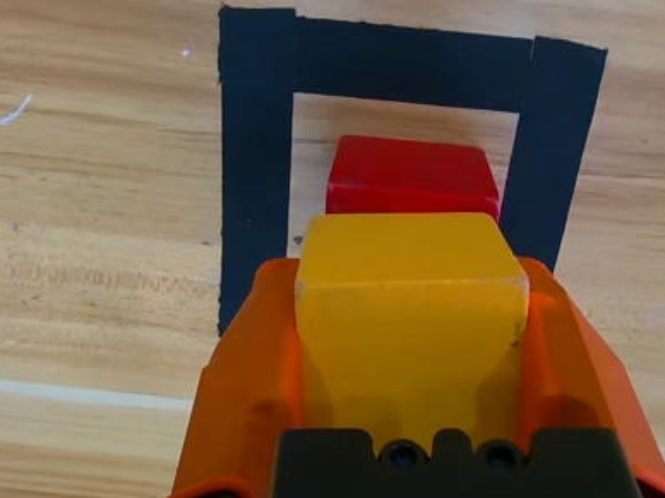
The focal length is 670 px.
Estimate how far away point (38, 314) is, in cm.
21.7
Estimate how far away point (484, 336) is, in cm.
11.7
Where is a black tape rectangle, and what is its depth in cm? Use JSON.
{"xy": [254, 112], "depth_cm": 18.7}
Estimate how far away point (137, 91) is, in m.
0.185
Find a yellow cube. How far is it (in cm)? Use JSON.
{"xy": [412, 308], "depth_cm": 11.5}
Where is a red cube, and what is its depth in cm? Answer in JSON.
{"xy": [412, 178], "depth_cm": 15.9}
